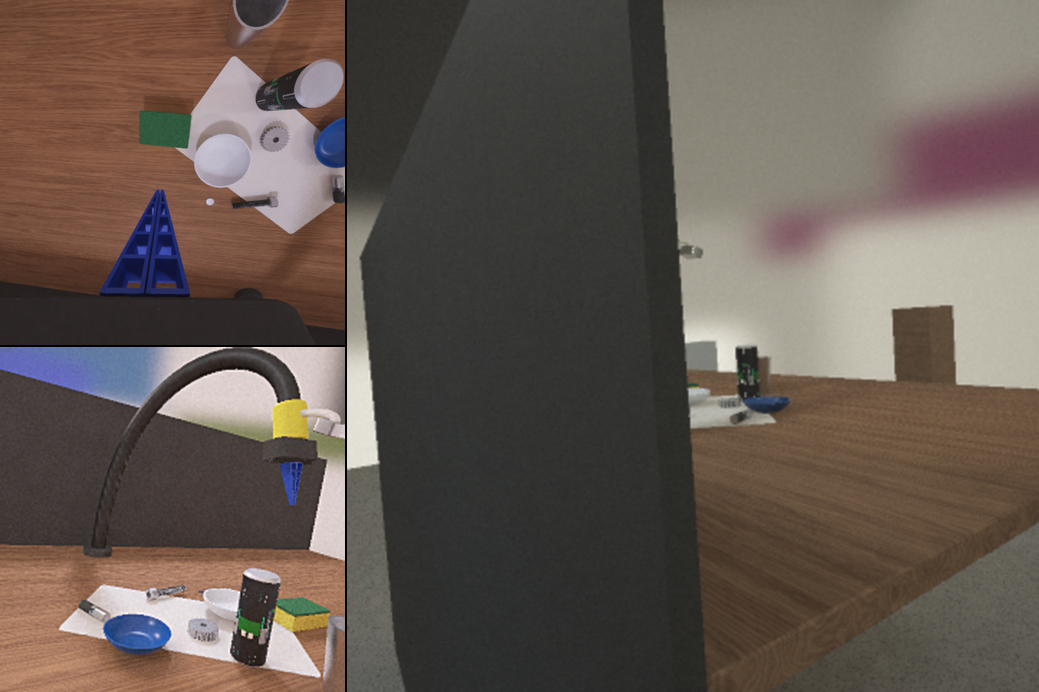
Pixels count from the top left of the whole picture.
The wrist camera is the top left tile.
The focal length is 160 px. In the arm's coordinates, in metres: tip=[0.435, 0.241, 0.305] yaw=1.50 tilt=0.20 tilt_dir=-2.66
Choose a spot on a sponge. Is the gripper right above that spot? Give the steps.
Sponge: pixel (164, 128)
Where the gripper would land: (178, 146)
Gap right in the image ≈ -0.027 m
Gap up in the image ≈ 0.042 m
Image right, in the arm's axes = (cos(yaw), sin(yaw)) = (cos(1.50), sin(1.50)) = (0.071, 0.997)
Image up, in the arm's axes = (-sin(yaw), cos(yaw)) = (-0.997, 0.071)
Move = gap right × image right + gap up × image up = -0.027 × (0.071, 0.997) + 0.042 × (-0.997, 0.071) = (-0.044, -0.024) m
New position = tip + move = (0.435, 0.241) + (-0.044, -0.024) = (0.391, 0.217) m
Distance to move = √((-0.044)² + (-0.024)²) = 0.050 m
Lined up (within 0.02 m)? 0.050 ≥ 0.02, so no
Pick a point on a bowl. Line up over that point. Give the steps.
Bowl: pixel (222, 160)
Where the gripper would land: (178, 146)
Gap right in the image ≈ 0.103 m
Gap up in the image ≈ -0.028 m
Image right, in the arm's axes = (cos(yaw), sin(yaw)) = (cos(1.50), sin(1.50)) = (0.071, 0.997)
Image up, in the arm's axes = (-sin(yaw), cos(yaw)) = (-0.997, 0.071)
Move = gap right × image right + gap up × image up = 0.103 × (0.071, 0.997) + (-0.028) × (-0.997, 0.071) = (0.035, 0.101) m
New position = tip + move = (0.435, 0.241) + (0.035, 0.101) = (0.470, 0.342) m
Distance to move = √(0.035² + 0.101²) = 0.107 m
Lined up to begin with (within 0.02 m)? 0.107 ≥ 0.02, so no
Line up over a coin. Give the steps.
Coin: pixel (210, 201)
Where the gripper would land: (178, 146)
Gap right in the image ≈ 0.086 m
Gap up in the image ≈ -0.139 m
Image right, in the arm's axes = (cos(yaw), sin(yaw)) = (cos(1.50), sin(1.50)) = (0.071, 0.997)
Image up, in the arm's axes = (-sin(yaw), cos(yaw)) = (-0.997, 0.071)
Move = gap right × image right + gap up × image up = 0.086 × (0.071, 0.997) + (-0.139) × (-0.997, 0.071) = (0.145, 0.076) m
New position = tip + move = (0.435, 0.241) + (0.145, 0.076) = (0.580, 0.317) m
Distance to move = √(0.145² + 0.076²) = 0.164 m
Lined up to begin with (within 0.02 m)? 0.164 ≥ 0.02, so no
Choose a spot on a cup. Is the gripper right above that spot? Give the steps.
Cup: pixel (251, 17)
Where the gripper would land: (178, 146)
Gap right in the image ≈ 0.119 m
Gap up in the image ≈ 0.227 m
Image right, in the arm's axes = (cos(yaw), sin(yaw)) = (cos(1.50), sin(1.50)) = (0.071, 0.997)
Image up, in the arm's axes = (-sin(yaw), cos(yaw)) = (-0.997, 0.071)
Move = gap right × image right + gap up × image up = 0.119 × (0.071, 0.997) + 0.227 × (-0.997, 0.071) = (-0.218, 0.135) m
New position = tip + move = (0.435, 0.241) + (-0.218, 0.135) = (0.217, 0.376) m
Distance to move = √((-0.218)² + 0.135²) = 0.256 m
Lined up (within 0.02 m)? 0.256 ≥ 0.02, so no
